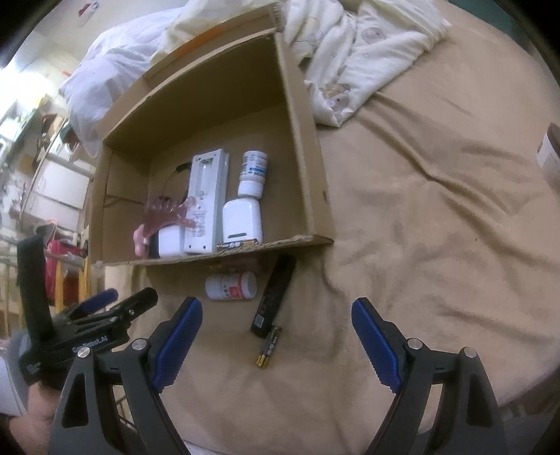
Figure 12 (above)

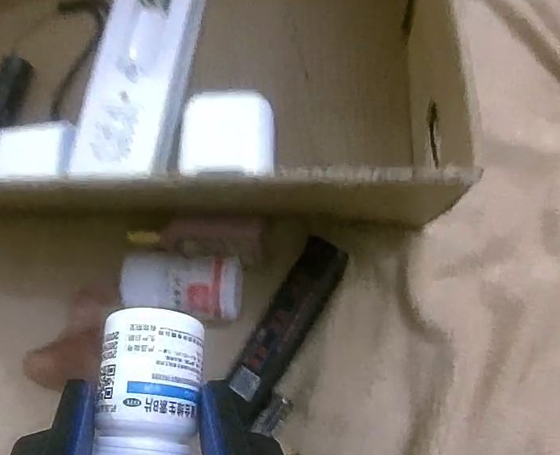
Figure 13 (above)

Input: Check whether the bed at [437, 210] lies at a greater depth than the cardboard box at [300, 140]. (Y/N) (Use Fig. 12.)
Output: Y
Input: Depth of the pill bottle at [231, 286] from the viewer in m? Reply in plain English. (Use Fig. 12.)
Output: Roughly 0.194 m from the viewpoint.
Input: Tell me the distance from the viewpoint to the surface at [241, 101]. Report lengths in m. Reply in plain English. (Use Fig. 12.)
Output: Looks like 0.211 m.
